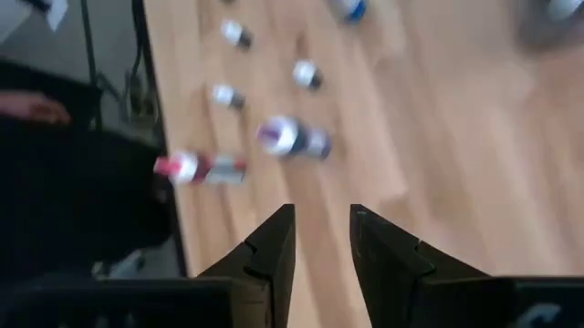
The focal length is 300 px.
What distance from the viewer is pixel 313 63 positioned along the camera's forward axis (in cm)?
34.8

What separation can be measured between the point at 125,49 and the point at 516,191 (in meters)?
0.58

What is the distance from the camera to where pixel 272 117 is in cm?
36.9

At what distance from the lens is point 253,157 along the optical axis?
1.243 ft

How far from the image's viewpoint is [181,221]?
0.43 m

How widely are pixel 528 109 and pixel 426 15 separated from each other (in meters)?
0.13

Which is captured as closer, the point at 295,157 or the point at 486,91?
the point at 486,91

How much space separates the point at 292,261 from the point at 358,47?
29.0 cm

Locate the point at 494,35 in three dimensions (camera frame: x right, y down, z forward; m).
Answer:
(0.179, -0.118, 0.266)

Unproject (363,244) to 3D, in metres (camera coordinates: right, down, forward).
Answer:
(0.019, 0.023, 0.086)

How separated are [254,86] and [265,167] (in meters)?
0.11

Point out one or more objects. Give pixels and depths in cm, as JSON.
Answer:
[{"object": "purple-capped bottle", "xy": [292, 137], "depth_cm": 25.0}, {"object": "red-capped bottle", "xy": [196, 169], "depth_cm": 30.9}]

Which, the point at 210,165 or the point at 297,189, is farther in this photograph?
the point at 297,189

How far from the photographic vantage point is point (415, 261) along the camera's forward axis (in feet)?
0.21

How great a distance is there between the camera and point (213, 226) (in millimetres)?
403

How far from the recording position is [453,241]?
0.868ft

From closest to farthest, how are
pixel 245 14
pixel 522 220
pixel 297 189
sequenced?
pixel 522 220
pixel 297 189
pixel 245 14

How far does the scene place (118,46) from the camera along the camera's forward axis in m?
0.53
